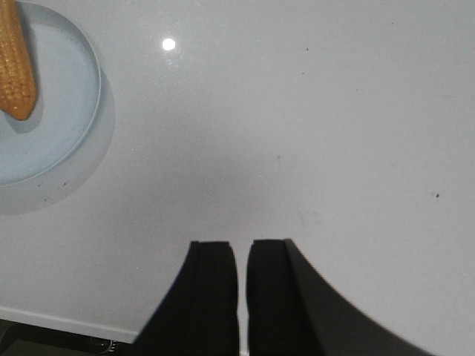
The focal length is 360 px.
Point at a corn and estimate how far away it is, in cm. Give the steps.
Location: (17, 81)
Endpoints: (18, 15), (18, 119)
Size in pixels = 119 - 15 = 104 px
True size ≈ 9.6 cm
Depth = focal length * true size / size in pixels = 360 * 9.6 / 104 = 33.2 cm
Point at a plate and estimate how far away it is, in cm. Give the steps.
Location: (35, 144)
Endpoints: (39, 174), (64, 17)
Size in pixels = sqrt((64 - 39)^2 + (174 - 17)^2) = 159 px
True size ≈ 16.0 cm
Depth = focal length * true size / size in pixels = 360 * 16.0 / 159 = 36.2 cm
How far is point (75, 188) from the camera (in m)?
0.339
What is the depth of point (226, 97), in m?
0.361
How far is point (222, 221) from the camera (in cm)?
33.4
